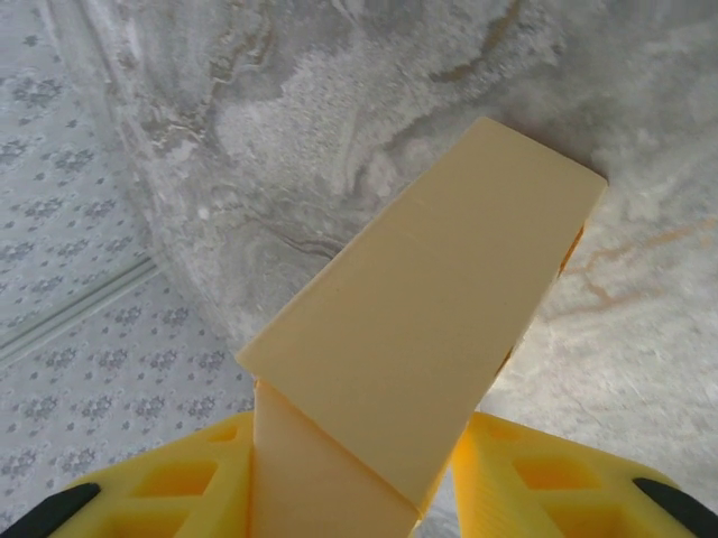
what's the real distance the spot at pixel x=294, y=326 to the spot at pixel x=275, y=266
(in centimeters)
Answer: Roughly 27.9cm in a straight line.
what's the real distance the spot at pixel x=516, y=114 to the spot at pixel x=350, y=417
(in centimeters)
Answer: Roughly 10.1cm in a straight line.
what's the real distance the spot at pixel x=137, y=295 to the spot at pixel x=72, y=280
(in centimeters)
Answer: Roughly 11.6cm in a straight line.
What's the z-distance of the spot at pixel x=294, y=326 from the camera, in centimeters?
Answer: The spot at pixel x=294, y=326 sits about 8.3cm away.
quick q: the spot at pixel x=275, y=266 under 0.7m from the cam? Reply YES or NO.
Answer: YES
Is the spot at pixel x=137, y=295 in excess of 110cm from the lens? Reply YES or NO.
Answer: NO
